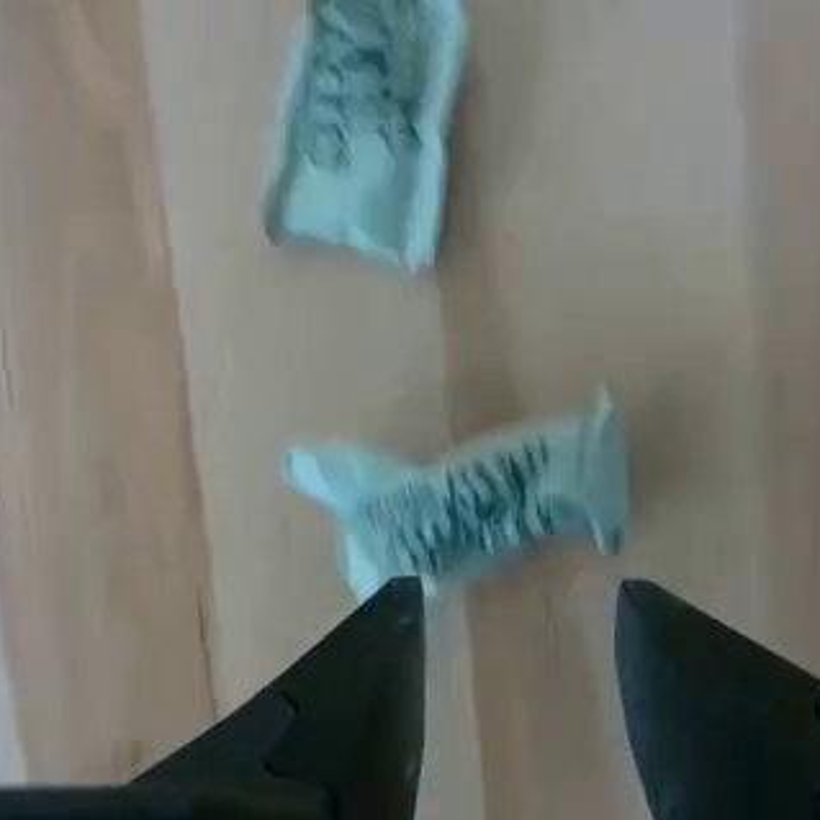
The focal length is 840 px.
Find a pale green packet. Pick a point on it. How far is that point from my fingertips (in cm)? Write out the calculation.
Where the fingertips would meet: pixel (524, 616), depth ≈ 11.0 cm
Pale green packet: pixel (379, 55), depth ≈ 11.9 cm
Forward = object depth − fingertip depth = 11.9 − 11.0 = 0.9 cm
Right of the fingertips ≈ -2.0 cm
Down from the fingertips ≈ -7.9 cm
Total distance = √(forward² + right² + down²) = √(0.9² + (-2.0)² + (-7.9)²) = 8.2 cm
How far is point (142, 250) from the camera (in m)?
0.136
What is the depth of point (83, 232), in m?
0.137
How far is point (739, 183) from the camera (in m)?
0.119
